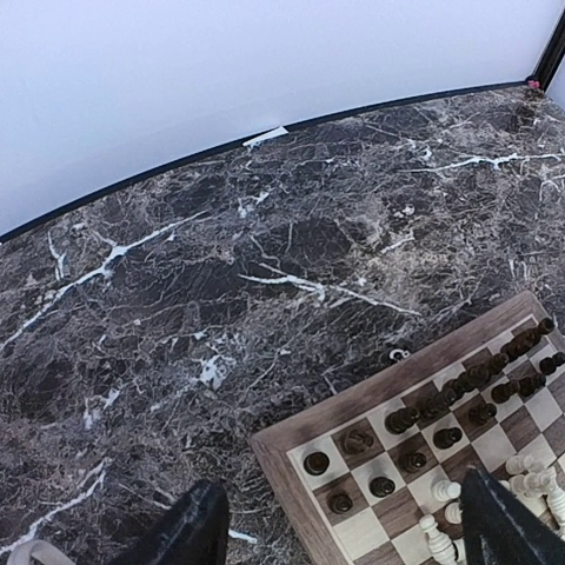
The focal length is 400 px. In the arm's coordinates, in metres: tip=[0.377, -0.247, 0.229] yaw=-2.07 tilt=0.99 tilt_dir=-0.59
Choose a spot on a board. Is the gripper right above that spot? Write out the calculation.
Board: pixel (562, 424)
Going straight down, the gripper lands at: (309, 507)
Offset right in the picture ≈ 0.216 m
Offset up in the picture ≈ 0.052 m
Picture right, in the arm's axes = (cos(yaw), sin(yaw)) = (cos(-2.07), sin(-2.07)) = (-0.479, -0.878)
Picture up, in the arm's axes = (-sin(yaw), cos(yaw)) = (0.878, -0.479)
Move = offset right · picture right + offset up · picture up = 0.216 · (-0.479, -0.878) + 0.052 · (0.878, -0.479) = (-0.058, -0.215) m
Goal = tip + move = (0.377, -0.247) + (-0.058, -0.215) = (0.319, -0.462) m
Length of the move = √((-0.058)² + (-0.215)²) = 0.223 m
Lined up (within 0.02 m)? 0.223 ≥ 0.02, so no
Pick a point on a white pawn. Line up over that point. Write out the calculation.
White pawn: pixel (444, 491)
Going straight down, the gripper lands at: (309, 507)
Offset right in the picture ≈ 0.095 m
Offset up in the picture ≈ 0.007 m
Picture right, in the arm's axes = (cos(yaw), sin(yaw)) = (cos(-2.07), sin(-2.07)) = (-0.479, -0.878)
Picture up, in the arm's axes = (-sin(yaw), cos(yaw)) = (0.878, -0.479)
Move = offset right · picture right + offset up · picture up = 0.095 · (-0.479, -0.878) + 0.007 · (0.878, -0.479) = (-0.039, -0.087) m
Goal = tip + move = (0.377, -0.247) + (-0.039, -0.087) = (0.338, -0.334) m
Length of the move = √((-0.039)² + (-0.087)²) = 0.095 m
Lined up before moving (within 0.02 m)? 0.095 ≥ 0.02, so no
